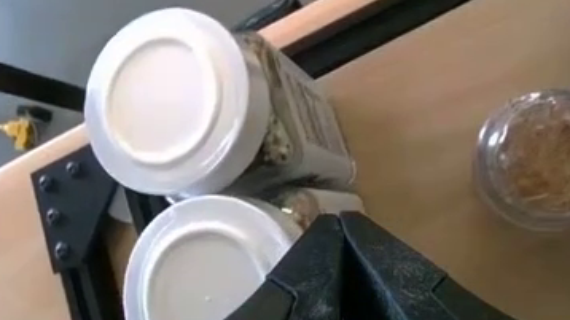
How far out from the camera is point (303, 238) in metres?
0.091

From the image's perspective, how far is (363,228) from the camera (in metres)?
0.095

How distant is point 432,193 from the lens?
199 millimetres

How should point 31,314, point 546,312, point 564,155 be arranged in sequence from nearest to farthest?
point 564,155
point 546,312
point 31,314

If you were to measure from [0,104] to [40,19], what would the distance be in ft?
0.832

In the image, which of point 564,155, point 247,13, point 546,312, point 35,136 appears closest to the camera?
point 564,155

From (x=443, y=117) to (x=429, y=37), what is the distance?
0.033 metres

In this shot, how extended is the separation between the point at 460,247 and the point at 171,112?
12.7 centimetres

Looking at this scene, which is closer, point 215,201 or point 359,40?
point 215,201

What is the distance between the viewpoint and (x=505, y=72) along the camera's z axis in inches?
7.62

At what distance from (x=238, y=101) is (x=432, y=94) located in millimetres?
112

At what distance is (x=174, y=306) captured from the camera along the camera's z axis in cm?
11.4

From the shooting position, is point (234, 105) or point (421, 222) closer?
point (234, 105)

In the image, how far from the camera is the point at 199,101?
116mm

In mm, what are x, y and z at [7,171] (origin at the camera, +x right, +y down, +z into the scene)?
(-178, 7, 329)

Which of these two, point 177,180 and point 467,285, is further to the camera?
point 467,285

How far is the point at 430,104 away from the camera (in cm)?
20.2

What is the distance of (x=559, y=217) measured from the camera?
13.7 cm

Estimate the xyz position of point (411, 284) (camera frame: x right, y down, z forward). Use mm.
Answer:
(18, 17, 72)

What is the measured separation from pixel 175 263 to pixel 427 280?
0.202 feet

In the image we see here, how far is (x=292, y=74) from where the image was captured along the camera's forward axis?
0.161m

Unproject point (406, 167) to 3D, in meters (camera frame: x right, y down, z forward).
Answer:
(0.048, 0.003, 0.203)

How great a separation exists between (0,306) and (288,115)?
0.896ft
